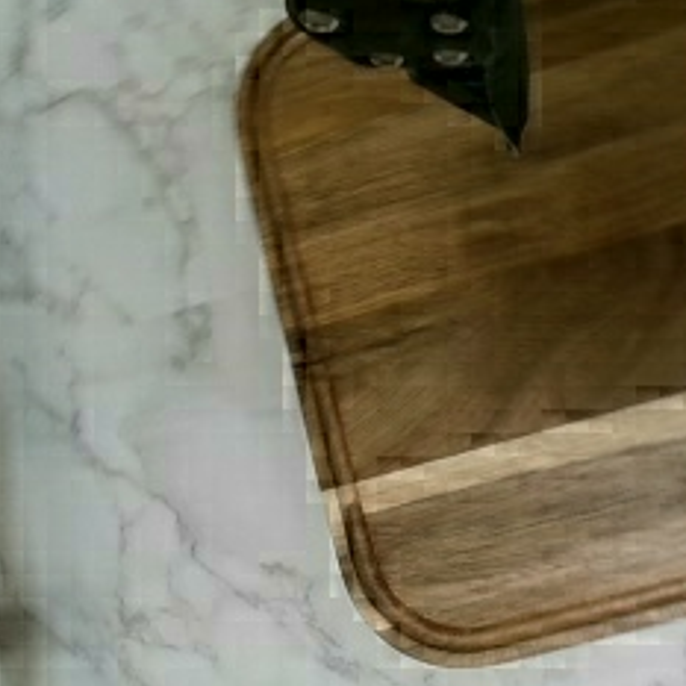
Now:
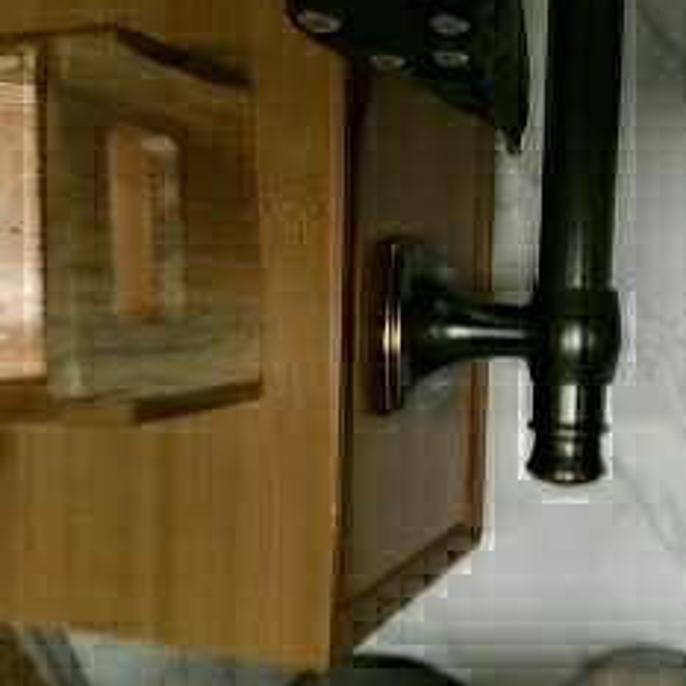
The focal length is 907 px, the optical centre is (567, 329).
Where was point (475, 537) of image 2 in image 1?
out of view
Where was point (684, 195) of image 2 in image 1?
[95, 521]
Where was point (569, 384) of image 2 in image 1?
out of view
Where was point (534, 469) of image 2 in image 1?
out of view
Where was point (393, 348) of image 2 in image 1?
out of view
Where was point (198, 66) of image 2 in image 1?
out of view
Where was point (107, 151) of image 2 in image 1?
out of view
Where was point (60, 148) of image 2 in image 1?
out of view
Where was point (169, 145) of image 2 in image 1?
out of view
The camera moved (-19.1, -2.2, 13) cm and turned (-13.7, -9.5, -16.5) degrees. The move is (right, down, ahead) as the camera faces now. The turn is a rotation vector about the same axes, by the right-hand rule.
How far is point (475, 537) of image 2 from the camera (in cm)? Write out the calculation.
Same point in image 1: out of view, so can't triangulate
Depth ≈ 33.5 cm
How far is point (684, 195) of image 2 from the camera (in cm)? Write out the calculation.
Same point in image 1: (95, 521)
Lens distortion: small
Corrected for the turn = (95, 521) rotated by (13.7, 9.5, 16.5) degrees = (271, 188)
Disparity in x = 271 - 684 = -413 px
Pixels from centre = 271 - 567 = -296 px
Depth = (focal length × move right - pixels from centre × move ahead) / disparity = (907 × (-19.1) - (-296) × 13) / (-413) = (-17323.7 - (-3848)) / (-413) = -13475.7 / (-413) = 32.6 cm
